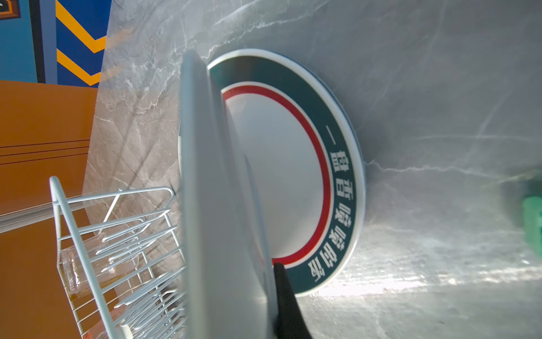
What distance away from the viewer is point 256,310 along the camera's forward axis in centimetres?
7.1

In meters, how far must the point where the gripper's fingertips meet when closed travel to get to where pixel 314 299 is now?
0.100

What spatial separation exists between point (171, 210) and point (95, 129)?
343mm

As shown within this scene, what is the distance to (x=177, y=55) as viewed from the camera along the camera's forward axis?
0.695ft

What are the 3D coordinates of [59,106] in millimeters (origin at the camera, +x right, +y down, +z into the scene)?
(-448, -118, 415)

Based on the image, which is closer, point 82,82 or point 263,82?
point 263,82

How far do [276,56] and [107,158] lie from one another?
0.496 meters

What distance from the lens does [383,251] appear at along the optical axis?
0.405 ft

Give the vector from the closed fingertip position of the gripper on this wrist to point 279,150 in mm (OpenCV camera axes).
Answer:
(12, -59, 42)

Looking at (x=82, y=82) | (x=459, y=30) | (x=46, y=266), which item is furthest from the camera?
(x=46, y=266)

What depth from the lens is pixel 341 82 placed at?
0.119m

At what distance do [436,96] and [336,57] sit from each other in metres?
0.056

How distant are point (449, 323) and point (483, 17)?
0.148 meters

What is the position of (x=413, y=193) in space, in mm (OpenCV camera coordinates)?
(85, 16, 108)

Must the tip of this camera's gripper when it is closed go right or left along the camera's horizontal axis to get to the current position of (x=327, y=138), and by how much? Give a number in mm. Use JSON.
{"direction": "right", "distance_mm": 38}

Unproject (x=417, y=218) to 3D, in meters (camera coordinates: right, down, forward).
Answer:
(0.088, 0.029, 0.109)

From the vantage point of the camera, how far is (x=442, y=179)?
9.9 centimetres

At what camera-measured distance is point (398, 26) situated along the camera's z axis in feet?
0.323

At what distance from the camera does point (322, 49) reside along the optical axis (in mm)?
122

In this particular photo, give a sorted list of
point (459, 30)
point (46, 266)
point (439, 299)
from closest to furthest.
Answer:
point (459, 30), point (439, 299), point (46, 266)

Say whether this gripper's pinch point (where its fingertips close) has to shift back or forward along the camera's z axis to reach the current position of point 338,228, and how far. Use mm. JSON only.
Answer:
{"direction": "forward", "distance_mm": 24}

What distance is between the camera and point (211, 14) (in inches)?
6.77

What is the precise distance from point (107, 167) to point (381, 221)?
0.564 metres

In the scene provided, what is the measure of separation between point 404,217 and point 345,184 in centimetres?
4.2

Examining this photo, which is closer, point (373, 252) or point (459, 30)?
point (459, 30)

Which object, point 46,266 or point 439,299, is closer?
point 439,299

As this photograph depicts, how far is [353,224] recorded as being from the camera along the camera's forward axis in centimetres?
10.7
